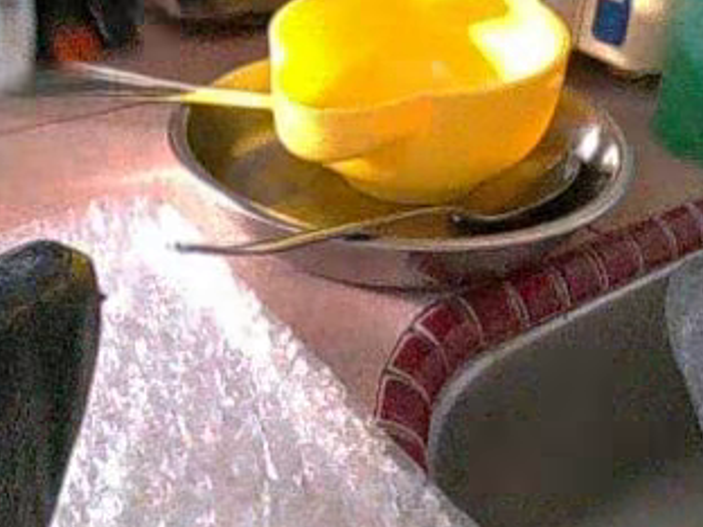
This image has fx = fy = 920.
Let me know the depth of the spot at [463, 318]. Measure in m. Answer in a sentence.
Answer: Along the camera's viewing axis, the spot at [463, 318] is 0.286 metres out.
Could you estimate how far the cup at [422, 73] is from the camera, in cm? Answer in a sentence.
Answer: The cup at [422, 73] appears at a camera distance of 37.1 centimetres.
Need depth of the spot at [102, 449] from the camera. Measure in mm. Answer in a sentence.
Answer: Measured from the camera, the spot at [102, 449] is 207 millimetres away.
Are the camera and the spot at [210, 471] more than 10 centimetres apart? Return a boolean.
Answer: True
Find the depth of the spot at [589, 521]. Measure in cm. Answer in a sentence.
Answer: The camera sees the spot at [589, 521] at a depth of 37.6 centimetres.
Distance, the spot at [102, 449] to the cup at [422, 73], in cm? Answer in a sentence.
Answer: The 3D distance between the spot at [102, 449] and the cup at [422, 73] comes to 22.1 centimetres.
